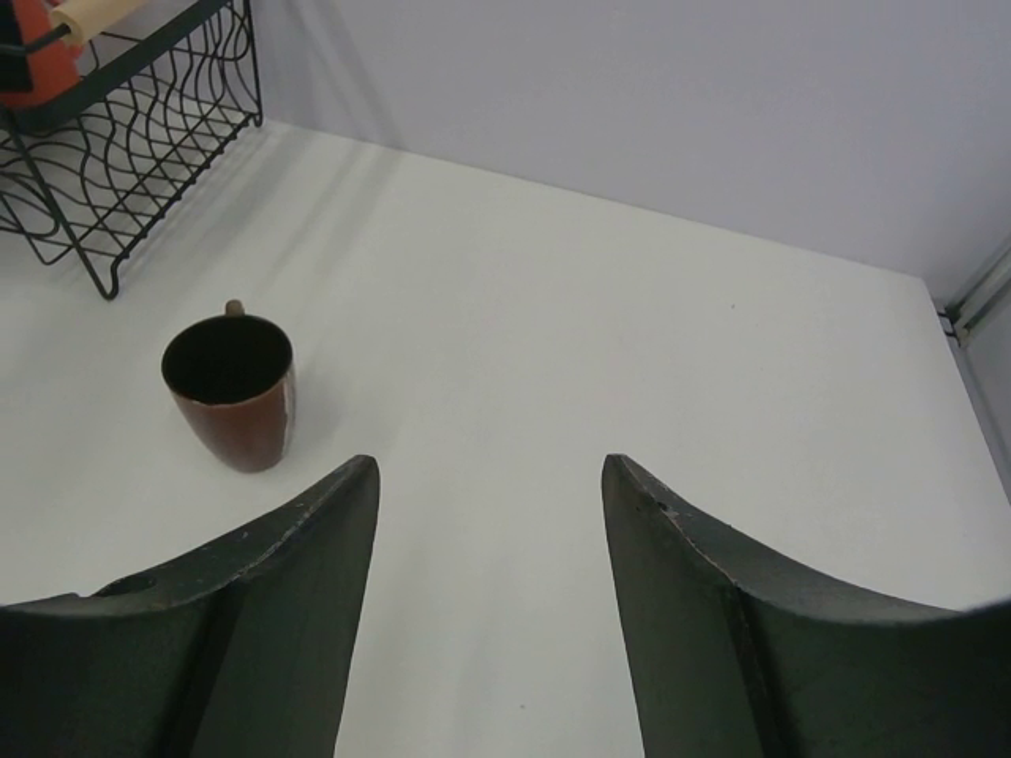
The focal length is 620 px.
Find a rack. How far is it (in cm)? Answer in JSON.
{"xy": [100, 158], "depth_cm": 55.5}
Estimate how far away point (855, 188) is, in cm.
57.2
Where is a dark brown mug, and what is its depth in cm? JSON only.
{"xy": [226, 367], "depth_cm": 36.6}
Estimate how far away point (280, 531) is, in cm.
9.5
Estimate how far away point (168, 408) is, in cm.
40.4
